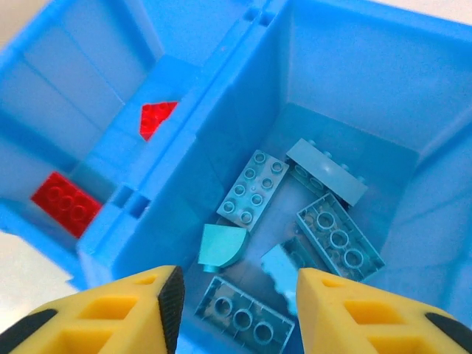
(1) Which side of the light blue brick at (348, 254) is the inner side, facing the light blue lego at (261, 330), in the image, left or right?
Solution: Left.
(2) With the origin at the light blue brick at (348, 254) and x increasing to the left in the image, is the light blue lego at (261, 330)'s x coordinate positive or negative?
Solution: Positive.
